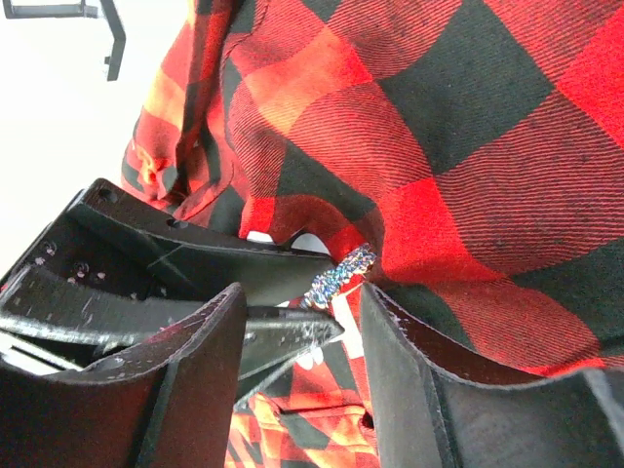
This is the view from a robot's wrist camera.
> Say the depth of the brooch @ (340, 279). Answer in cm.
approximately 16.5 cm
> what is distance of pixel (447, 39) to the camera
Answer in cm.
approximately 11.2 cm
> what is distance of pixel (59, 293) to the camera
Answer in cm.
approximately 13.5 cm
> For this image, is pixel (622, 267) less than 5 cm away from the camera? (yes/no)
no
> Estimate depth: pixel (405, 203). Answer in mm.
approximately 114 mm
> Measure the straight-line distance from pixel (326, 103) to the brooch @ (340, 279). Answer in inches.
approximately 2.9 in
